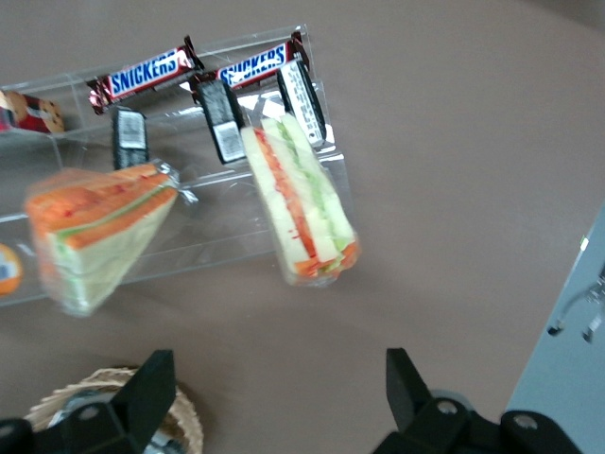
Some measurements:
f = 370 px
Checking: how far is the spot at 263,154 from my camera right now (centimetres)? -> 28.5 cm
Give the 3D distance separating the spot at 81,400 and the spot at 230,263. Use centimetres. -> 23.6 cm
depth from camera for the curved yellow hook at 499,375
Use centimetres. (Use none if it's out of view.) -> none
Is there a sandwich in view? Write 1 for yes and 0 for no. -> 1
